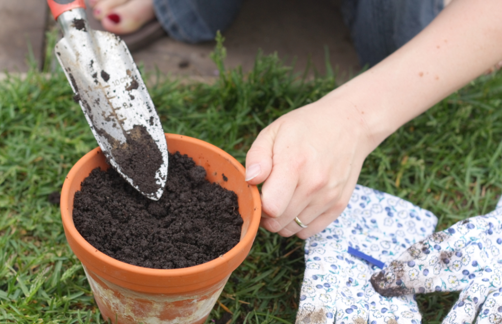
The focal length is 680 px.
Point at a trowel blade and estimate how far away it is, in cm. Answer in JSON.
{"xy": [113, 103], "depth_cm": 56.4}
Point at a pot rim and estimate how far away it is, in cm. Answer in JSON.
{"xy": [161, 271], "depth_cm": 46.3}
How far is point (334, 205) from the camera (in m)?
0.563
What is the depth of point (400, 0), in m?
0.754
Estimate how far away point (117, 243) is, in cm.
50.6
